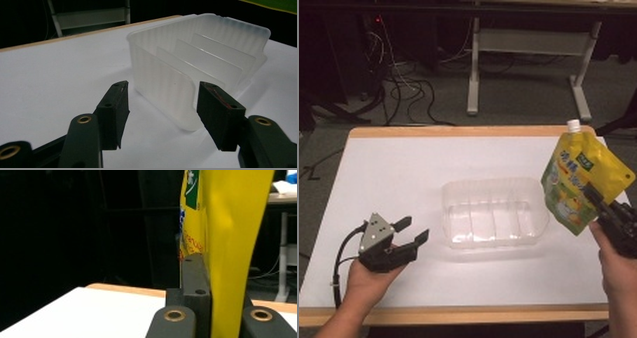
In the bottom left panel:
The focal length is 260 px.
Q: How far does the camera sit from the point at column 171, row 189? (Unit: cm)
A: About 173.3 cm
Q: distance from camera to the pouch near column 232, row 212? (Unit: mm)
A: About 61 mm
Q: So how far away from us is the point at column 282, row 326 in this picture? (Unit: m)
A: About 0.062 m
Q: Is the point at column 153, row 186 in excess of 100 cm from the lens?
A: Yes
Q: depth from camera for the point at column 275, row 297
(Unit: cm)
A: About 166.3 cm
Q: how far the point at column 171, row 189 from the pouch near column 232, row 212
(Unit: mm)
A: About 1730 mm
